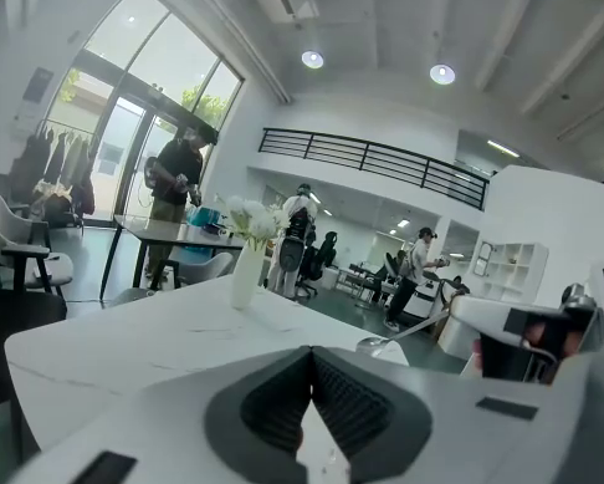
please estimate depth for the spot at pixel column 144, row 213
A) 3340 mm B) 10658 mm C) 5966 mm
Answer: A
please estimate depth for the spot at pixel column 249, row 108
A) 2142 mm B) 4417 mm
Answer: B
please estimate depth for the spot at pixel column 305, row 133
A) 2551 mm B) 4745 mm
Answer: B
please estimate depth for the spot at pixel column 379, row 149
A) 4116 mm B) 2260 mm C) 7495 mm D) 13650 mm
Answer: A
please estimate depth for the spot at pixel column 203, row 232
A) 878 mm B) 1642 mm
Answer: B
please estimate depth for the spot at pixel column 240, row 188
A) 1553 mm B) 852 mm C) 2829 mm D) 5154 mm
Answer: D
